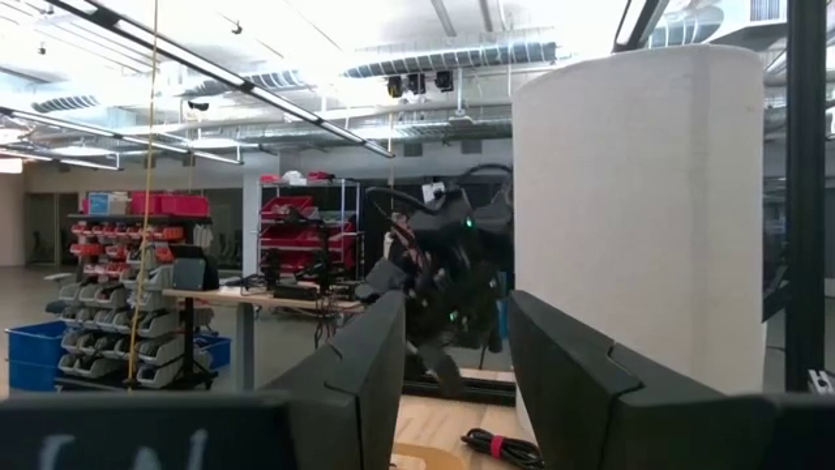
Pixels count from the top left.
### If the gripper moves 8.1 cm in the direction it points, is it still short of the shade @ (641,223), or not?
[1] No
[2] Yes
[2]

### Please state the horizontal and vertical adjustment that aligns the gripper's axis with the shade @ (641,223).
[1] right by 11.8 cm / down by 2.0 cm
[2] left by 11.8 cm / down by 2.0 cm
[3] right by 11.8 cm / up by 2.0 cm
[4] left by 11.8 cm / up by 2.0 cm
[1]

